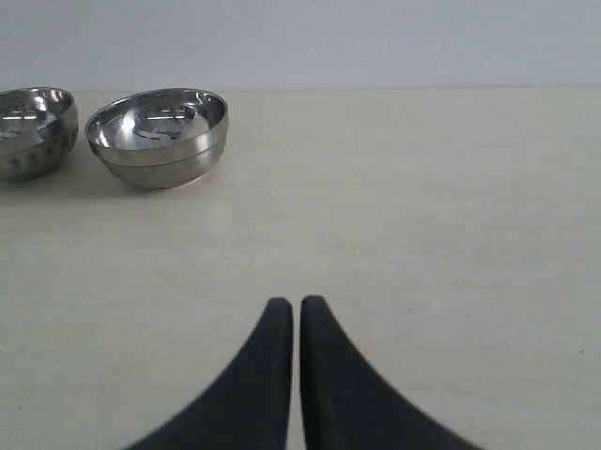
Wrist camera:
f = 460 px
Q1. Between the spot at pixel (207,21) and the spot at pixel (375,208), which is nearer the lens?
A: the spot at pixel (375,208) B: the spot at pixel (207,21)
A1. A

Q2. The smooth steel bowl at (161,136) vs the spot at pixel (339,264): is the first one farther from the camera?
A: No B: Yes
A2. B

Q3. Depth of the ribbed steel bowl at (35,131) from the viewer?
A: 3.9 inches B: 18.2 inches C: 8.4 inches
A3. B

